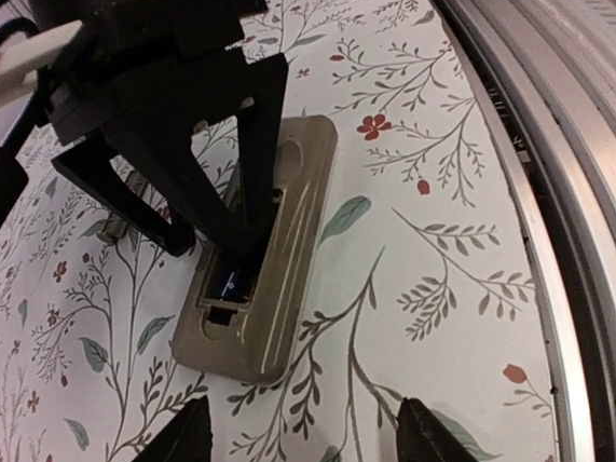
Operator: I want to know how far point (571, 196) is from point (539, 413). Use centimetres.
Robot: 9.1 centimetres
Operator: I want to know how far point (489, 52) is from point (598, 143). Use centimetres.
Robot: 9.4 centimetres
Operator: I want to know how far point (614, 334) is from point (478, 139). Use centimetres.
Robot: 10.6 centimetres
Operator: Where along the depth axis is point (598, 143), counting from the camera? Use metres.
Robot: 0.135 metres
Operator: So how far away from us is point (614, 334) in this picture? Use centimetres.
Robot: 9.9 centimetres
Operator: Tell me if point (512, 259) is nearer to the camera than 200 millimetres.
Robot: Yes
